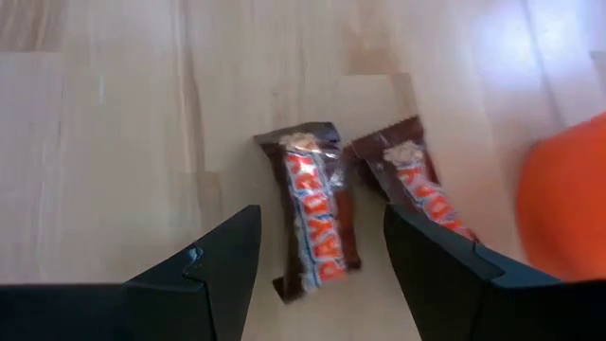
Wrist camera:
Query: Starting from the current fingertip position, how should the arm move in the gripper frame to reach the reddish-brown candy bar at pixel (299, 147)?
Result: The reddish-brown candy bar at pixel (299, 147) is 0.012 metres to the left, 0.017 metres up and 0.034 metres forward.
